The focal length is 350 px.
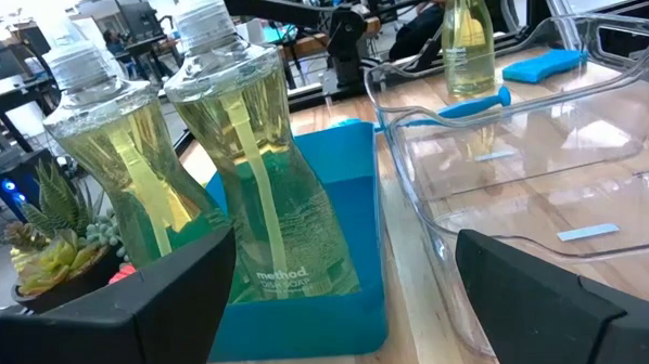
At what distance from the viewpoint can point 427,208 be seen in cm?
35.2

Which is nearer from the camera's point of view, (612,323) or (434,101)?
(612,323)

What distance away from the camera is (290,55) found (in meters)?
1.774

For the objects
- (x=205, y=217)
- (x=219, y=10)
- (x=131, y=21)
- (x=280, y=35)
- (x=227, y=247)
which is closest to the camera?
(x=227, y=247)

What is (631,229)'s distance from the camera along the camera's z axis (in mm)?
268

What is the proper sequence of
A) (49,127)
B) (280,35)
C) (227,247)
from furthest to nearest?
(280,35)
(49,127)
(227,247)

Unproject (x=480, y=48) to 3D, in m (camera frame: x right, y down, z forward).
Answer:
(0.241, -0.208, 0.546)

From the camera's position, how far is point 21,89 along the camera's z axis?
352.1 centimetres

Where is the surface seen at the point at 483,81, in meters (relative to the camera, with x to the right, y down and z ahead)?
(0.258, -0.163, 0.572)

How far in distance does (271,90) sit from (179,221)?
10.9cm

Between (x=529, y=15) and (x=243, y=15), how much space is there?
0.545 metres

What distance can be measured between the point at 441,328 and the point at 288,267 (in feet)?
0.385

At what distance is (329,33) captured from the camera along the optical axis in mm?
666

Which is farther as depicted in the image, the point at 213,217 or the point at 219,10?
the point at 213,217

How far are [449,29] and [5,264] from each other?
11.061 feet

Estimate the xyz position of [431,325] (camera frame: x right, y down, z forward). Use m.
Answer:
(0.076, 0.103, 0.249)

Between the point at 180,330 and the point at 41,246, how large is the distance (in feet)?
1.213

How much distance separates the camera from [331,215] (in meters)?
0.237

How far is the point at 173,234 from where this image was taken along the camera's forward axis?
22.6 cm

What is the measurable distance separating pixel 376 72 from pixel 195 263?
0.711m

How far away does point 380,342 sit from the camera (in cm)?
24.1

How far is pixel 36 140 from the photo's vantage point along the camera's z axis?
366.3cm
